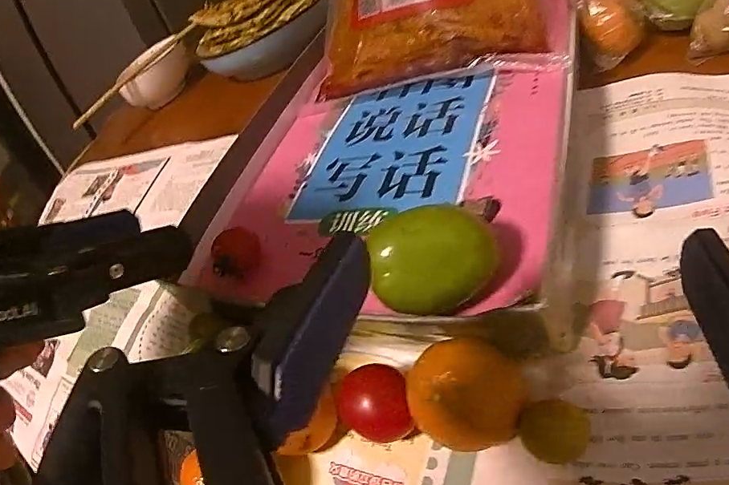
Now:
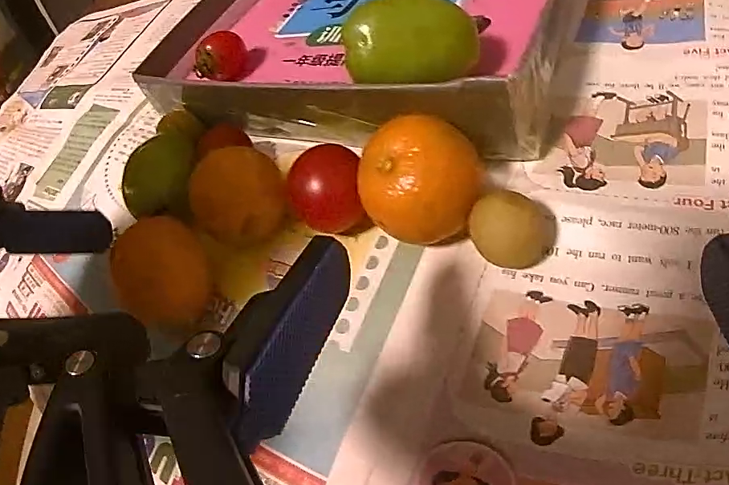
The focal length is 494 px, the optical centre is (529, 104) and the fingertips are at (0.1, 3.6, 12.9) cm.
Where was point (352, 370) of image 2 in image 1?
out of view
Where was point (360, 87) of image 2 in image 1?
[394, 318]
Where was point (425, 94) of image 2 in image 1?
[459, 323]
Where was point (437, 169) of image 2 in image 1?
[483, 397]
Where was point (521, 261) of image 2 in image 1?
[570, 455]
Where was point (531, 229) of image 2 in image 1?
[576, 432]
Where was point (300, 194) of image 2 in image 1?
[353, 411]
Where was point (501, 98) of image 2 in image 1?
[532, 321]
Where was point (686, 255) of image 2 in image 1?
[718, 427]
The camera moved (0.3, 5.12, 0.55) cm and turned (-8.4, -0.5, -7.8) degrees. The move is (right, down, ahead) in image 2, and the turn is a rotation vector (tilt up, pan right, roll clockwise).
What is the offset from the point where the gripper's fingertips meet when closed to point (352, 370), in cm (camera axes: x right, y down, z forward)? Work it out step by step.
In image 1: out of view, so can't triangulate
Estimated depth: about 12.9 cm
Right of the camera: about -5.4 cm
Down from the camera: about 8.2 cm
From the fingertips = (right, down, depth) - fingertips = (-5.4, 8.2, 12.9) - (0.1, 3.6, 12.9) = (-5.5, 4.6, 0.0) cm
Would closing now pinch that exact spot? no
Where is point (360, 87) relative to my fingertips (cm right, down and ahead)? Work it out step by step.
In image 1: (394, 318)
Lens distortion: too large to triangulate
Estimated depth: about 16.2 cm
Right of the camera: about -5.8 cm
Down from the camera: about -0.6 cm
From the fingertips = (right, down, depth) - fingertips = (-5.8, -0.6, 16.2) - (0.1, 3.6, 12.9) = (-5.9, -4.2, 3.3) cm
Would closing now pinch that exact spot? no
